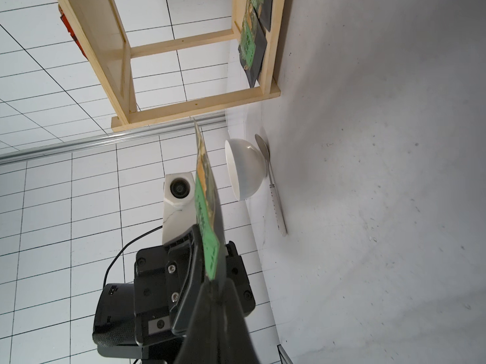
- how much to nudge the hand left or right for the spoon
(1) 10.0 centimetres to the right
(2) 10.0 centimetres to the left
- 1
- the white bowl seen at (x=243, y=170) less than 20 centimetres from the end effector fingertips
(1) Yes
(2) No
- 2
- How far does the TCP still need to travel forward to reach the level of the spoon?
(1) 8.9 centimetres
(2) 15.8 centimetres
(3) 27.9 centimetres
- 3
